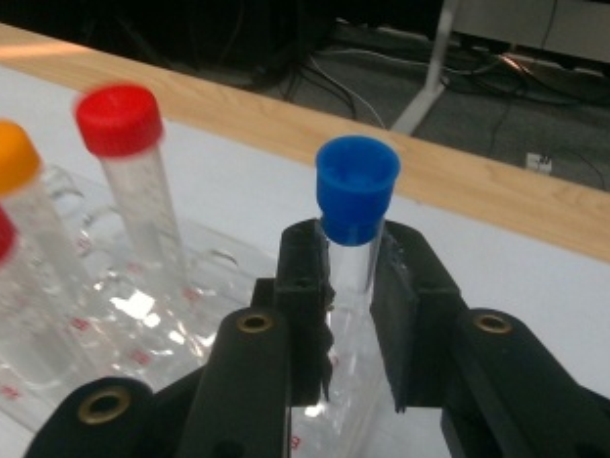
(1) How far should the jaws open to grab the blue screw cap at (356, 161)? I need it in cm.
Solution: 1.2
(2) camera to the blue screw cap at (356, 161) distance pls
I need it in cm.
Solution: 6.9
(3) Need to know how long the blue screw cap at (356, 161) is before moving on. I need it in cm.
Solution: 1.9
